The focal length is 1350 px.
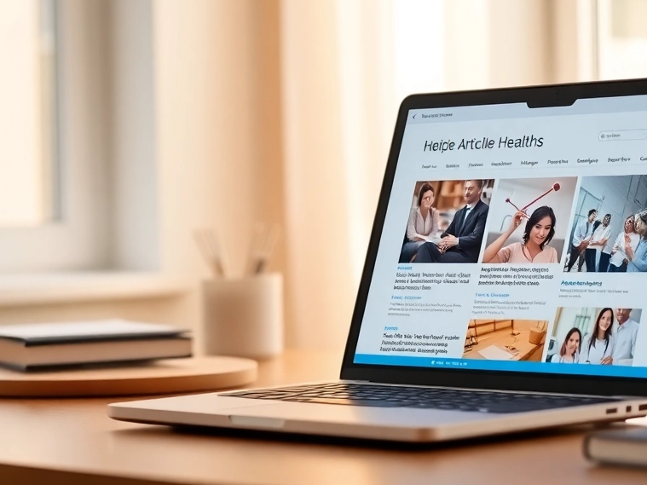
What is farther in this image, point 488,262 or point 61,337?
point 61,337

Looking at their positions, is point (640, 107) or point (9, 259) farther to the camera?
point (9, 259)

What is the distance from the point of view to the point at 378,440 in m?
0.89

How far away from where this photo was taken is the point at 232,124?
2.88 meters

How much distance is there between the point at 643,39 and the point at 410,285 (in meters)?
1.70

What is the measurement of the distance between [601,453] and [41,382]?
0.68m

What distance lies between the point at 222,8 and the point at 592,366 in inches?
77.8

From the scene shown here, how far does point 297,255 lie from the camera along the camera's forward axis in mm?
2738

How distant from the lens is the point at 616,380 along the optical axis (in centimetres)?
101

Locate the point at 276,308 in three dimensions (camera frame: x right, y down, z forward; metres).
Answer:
(-0.06, 0.09, 1.77)

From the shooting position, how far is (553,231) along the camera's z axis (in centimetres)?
110

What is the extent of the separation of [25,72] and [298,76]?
552 millimetres

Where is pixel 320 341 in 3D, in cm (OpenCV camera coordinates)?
(-1, 20, 269)

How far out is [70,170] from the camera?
281cm

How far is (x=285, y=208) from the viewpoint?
2.78 m

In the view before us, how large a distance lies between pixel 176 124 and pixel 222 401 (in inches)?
70.1

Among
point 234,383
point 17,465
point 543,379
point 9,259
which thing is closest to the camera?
point 17,465

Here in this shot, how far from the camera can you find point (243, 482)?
2.50 ft

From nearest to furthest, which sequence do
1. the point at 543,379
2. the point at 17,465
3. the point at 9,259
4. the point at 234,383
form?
the point at 17,465 → the point at 543,379 → the point at 234,383 → the point at 9,259

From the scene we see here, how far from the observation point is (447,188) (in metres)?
1.20

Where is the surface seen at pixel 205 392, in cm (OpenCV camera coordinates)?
(-11, 15, 132)

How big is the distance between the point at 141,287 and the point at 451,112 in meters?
1.51

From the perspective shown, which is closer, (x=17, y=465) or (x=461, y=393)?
(x=17, y=465)
